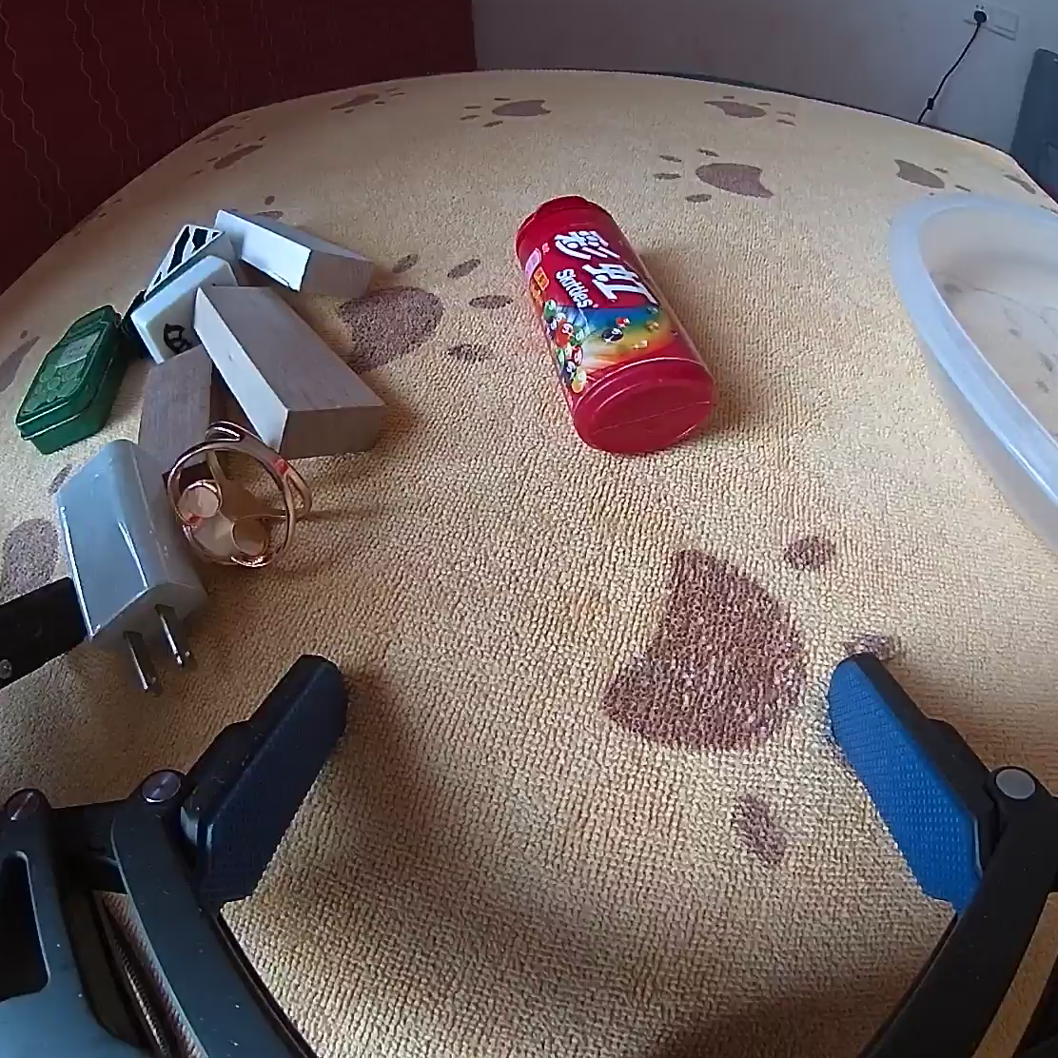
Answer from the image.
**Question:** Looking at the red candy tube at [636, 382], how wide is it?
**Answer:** 3 cm

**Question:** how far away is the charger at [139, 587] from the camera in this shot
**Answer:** 10 cm

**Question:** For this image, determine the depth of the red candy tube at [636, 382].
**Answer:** 12 cm

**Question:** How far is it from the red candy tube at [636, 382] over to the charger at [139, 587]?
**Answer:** 12 cm

